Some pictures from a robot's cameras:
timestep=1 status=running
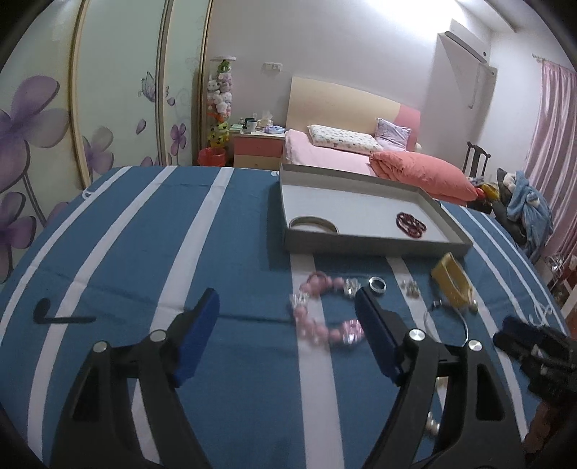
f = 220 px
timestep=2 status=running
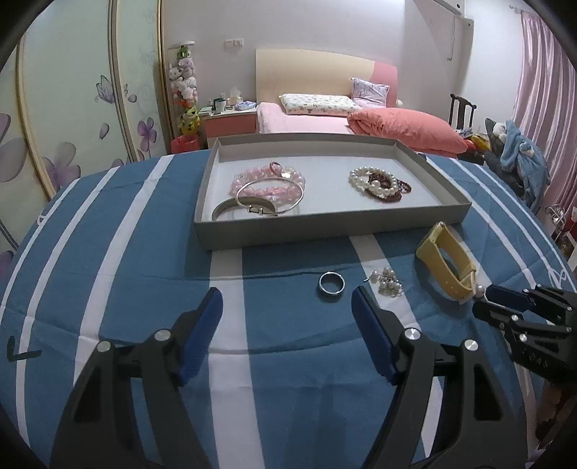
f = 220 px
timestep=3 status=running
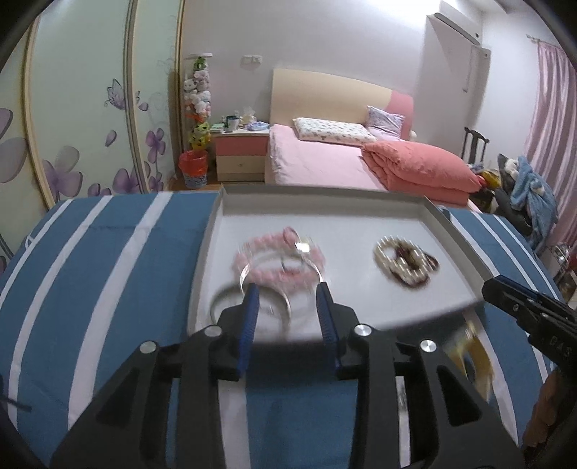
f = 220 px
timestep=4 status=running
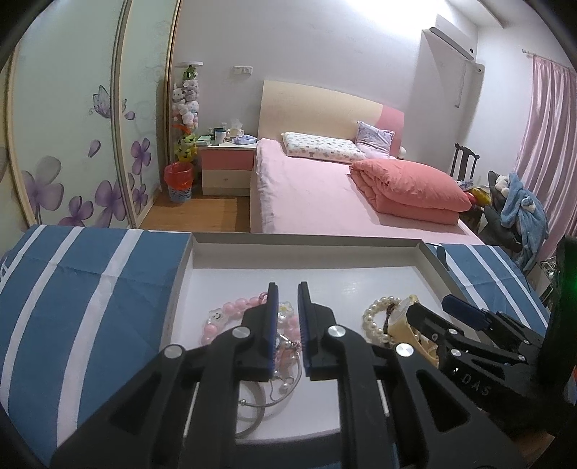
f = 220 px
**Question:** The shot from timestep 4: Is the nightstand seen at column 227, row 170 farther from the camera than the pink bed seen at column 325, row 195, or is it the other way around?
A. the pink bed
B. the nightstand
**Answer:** B

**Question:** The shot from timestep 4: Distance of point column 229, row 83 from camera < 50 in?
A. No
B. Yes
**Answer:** A

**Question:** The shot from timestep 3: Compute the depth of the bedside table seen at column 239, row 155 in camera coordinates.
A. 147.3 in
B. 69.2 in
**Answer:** B

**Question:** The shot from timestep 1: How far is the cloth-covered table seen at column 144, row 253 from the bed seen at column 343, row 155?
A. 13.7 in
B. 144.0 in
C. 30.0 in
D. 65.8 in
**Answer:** D

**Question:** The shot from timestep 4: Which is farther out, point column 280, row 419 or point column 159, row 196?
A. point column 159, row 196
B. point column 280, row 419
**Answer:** A

